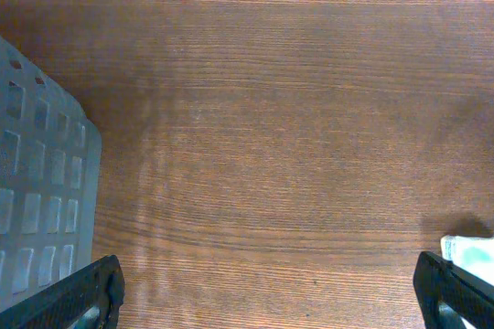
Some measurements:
Question: Should you shift left or right to be lined up with the grey basket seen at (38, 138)?
Answer: Left

Question: Depth of the grey basket from the viewer? Spell it out.
Answer: Two hundred sixteen millimetres

